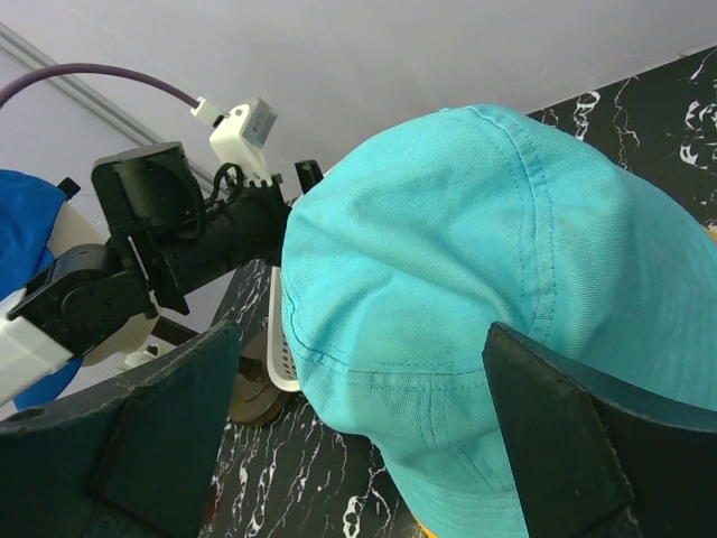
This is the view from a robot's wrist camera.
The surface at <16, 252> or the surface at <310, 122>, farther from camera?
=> The surface at <310, 122>.
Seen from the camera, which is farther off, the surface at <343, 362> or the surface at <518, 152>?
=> The surface at <343, 362>.
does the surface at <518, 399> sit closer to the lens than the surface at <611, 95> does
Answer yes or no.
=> Yes.
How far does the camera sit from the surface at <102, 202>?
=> About 31.6 cm.
